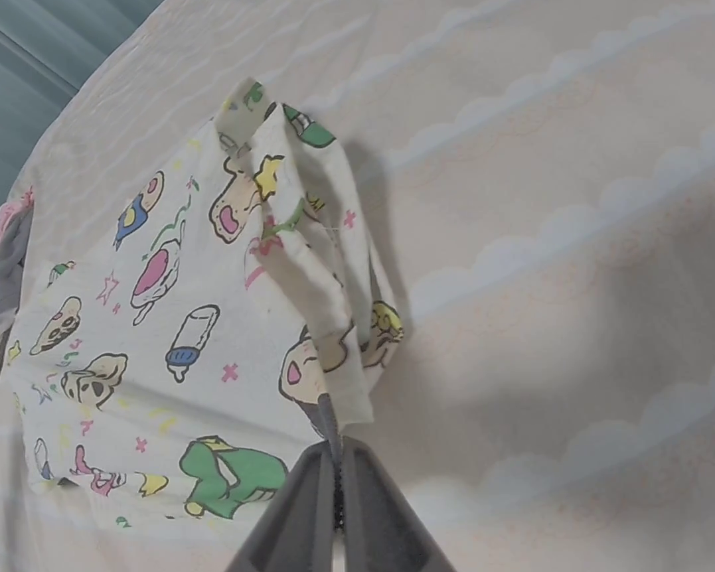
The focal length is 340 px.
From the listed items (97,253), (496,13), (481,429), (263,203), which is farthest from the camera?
(97,253)

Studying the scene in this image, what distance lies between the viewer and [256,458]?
0.115 meters

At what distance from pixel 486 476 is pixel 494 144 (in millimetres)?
139

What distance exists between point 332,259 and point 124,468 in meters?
0.142

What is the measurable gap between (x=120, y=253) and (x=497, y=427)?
223 mm

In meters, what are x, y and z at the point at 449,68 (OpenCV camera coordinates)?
(0.056, -0.125, 0.175)

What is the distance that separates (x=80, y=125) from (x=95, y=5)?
82.7 centimetres

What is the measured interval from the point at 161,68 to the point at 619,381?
648 mm

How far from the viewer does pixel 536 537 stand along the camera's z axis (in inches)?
3.69

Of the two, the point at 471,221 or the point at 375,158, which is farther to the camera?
the point at 375,158

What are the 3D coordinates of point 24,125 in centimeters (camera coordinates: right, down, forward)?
(-155.9, -74.2, 107.6)

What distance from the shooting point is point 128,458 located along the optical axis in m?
0.133

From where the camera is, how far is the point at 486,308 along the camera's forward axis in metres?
0.128

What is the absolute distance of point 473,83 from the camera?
0.543ft

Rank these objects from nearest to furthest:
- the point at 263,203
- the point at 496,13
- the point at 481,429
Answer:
the point at 481,429 < the point at 263,203 < the point at 496,13

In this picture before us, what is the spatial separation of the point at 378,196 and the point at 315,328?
0.279ft

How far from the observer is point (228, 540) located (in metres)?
0.135

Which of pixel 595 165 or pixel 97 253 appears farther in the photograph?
pixel 97 253

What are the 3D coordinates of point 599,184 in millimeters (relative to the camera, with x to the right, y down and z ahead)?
(100, -40, 123)

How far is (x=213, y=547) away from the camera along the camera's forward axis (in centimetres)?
13.6

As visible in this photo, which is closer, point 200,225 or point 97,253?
point 200,225

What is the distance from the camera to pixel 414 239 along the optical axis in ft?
0.498

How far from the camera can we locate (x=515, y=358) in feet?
0.386
